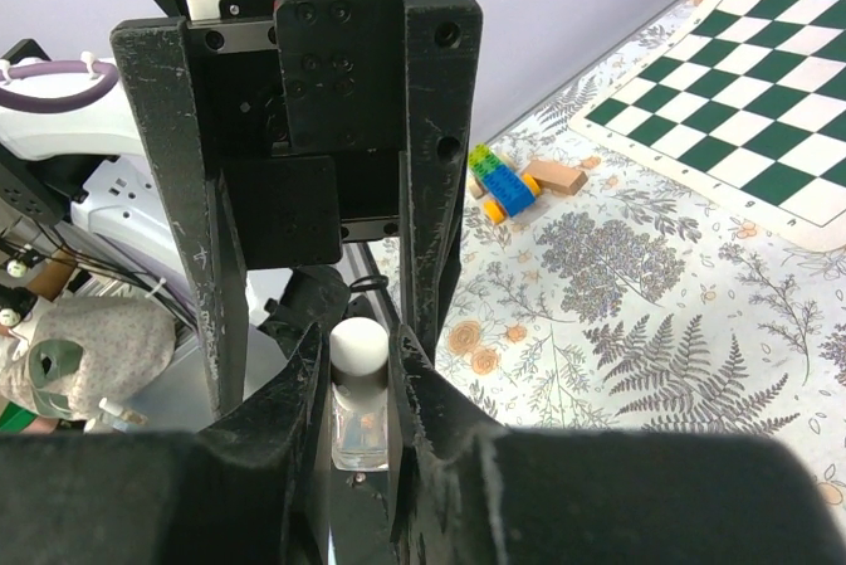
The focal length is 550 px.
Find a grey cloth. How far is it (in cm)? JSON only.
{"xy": [104, 337], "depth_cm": 83.0}
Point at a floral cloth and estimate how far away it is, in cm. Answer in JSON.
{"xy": [645, 316], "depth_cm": 44.3}
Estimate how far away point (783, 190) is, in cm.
43.5
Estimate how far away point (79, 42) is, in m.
0.64
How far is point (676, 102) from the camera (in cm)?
56.6
